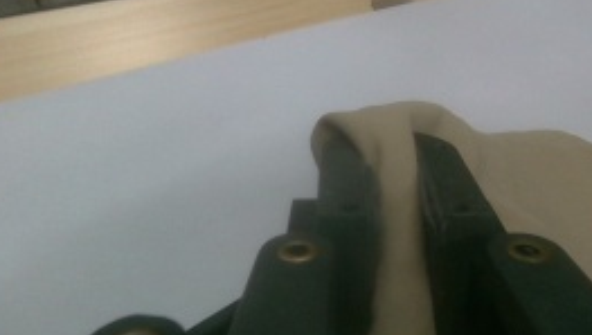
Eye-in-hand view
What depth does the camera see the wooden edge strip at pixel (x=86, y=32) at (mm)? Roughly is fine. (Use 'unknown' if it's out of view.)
328
